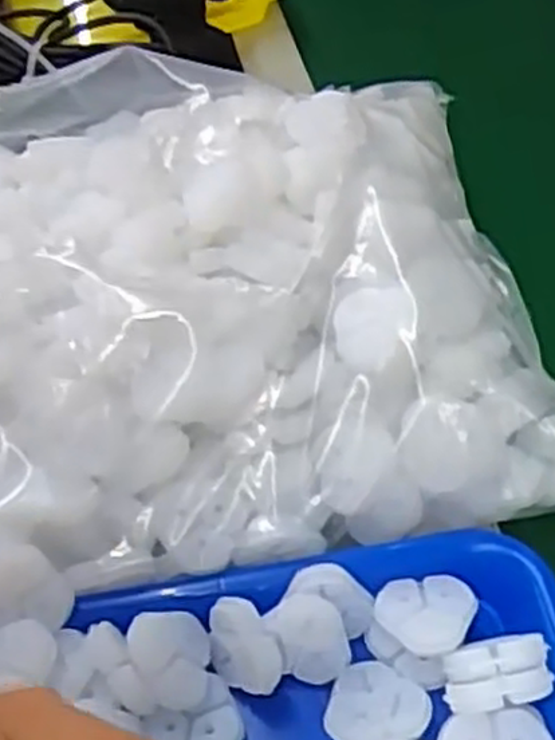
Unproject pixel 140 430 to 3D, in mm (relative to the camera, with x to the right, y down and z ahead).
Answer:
(-53, 24, 368)

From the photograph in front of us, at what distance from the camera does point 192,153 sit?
428mm

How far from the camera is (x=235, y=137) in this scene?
1.445 ft

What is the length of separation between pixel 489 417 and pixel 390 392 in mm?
40

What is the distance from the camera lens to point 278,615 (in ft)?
1.15

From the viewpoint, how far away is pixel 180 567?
370mm

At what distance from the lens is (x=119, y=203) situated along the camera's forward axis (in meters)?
0.42

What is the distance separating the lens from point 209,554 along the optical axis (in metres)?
0.37

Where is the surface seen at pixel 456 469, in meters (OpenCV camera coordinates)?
(0.068, 0.038, 0.363)

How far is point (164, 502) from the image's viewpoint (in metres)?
0.37

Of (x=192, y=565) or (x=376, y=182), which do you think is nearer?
(x=192, y=565)

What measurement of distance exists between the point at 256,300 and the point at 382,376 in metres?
0.06

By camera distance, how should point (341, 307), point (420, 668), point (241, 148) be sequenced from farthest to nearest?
point (241, 148) > point (341, 307) > point (420, 668)

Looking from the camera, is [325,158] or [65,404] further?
[325,158]

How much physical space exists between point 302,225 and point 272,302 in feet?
0.22

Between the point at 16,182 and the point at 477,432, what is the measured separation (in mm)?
244

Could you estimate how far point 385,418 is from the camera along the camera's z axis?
378mm

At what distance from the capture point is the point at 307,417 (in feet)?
1.29

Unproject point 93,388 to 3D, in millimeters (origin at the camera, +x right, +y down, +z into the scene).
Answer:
(-70, 7, 359)

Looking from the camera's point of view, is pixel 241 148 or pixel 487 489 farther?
pixel 241 148

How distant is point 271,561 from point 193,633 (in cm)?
4.1

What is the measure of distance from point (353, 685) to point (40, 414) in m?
0.16

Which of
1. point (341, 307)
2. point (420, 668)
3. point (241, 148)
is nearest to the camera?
point (420, 668)
